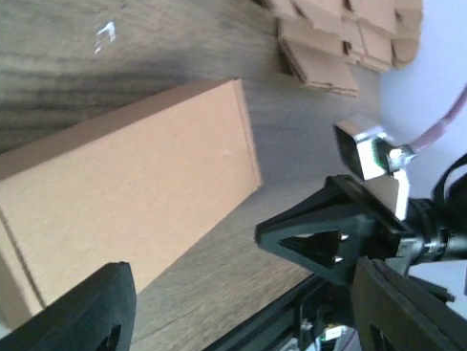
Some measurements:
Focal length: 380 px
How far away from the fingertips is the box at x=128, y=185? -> 5 in
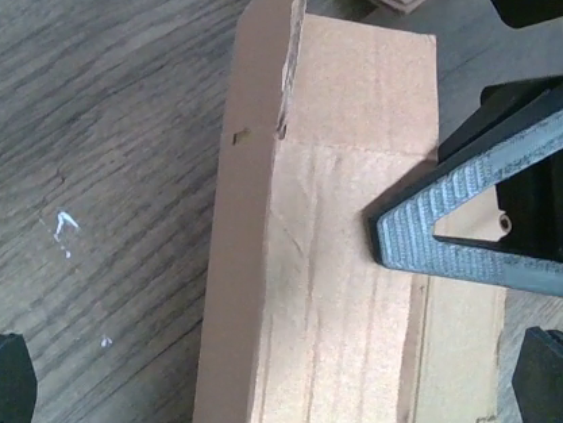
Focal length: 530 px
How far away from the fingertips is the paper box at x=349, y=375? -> 2 in
